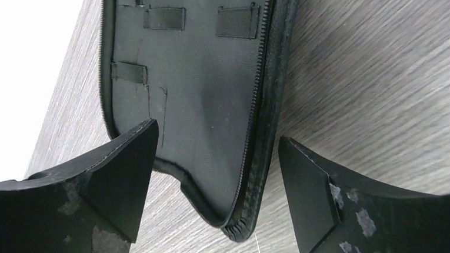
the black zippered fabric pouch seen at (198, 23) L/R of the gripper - Left.
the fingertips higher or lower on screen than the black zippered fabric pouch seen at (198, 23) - Lower.
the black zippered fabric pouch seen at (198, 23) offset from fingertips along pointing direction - 3.3 in.
